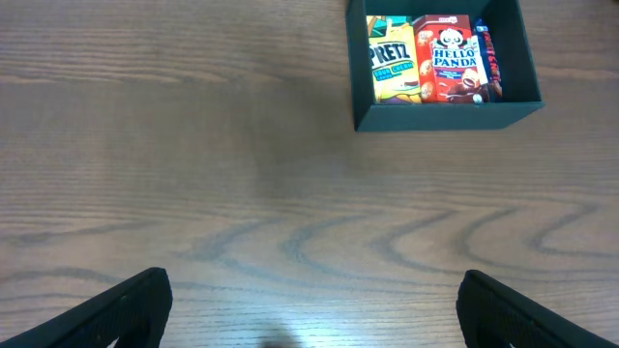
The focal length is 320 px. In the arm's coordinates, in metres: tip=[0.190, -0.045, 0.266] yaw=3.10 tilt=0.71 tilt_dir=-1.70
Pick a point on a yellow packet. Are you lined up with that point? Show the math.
Yellow packet: pixel (392, 35)
Going straight down, the gripper lands at: (290, 262)
Gap right in the picture ≈ 0.123 m
Gap up in the picture ≈ 0.284 m
Picture right, in the arm's axes = (cos(yaw), sin(yaw)) = (cos(3.10), sin(3.10)) = (-0.999, 0.042)
Picture up, in the arm's axes = (-sin(yaw), cos(yaw)) = (-0.042, -0.999)
Move = gap right × picture right + gap up × picture up = 0.123 × (-0.999, 0.042) + 0.284 × (-0.042, -0.999) = (-0.135, -0.279) m
Goal = tip + move = (0.190, -0.045) + (-0.135, -0.279) = (0.055, -0.324) m
Distance to move = √((-0.135)² + (-0.279)²) = 0.310 m
Lined up (within 0.02 m)? 0.310 ≥ 0.02, so no
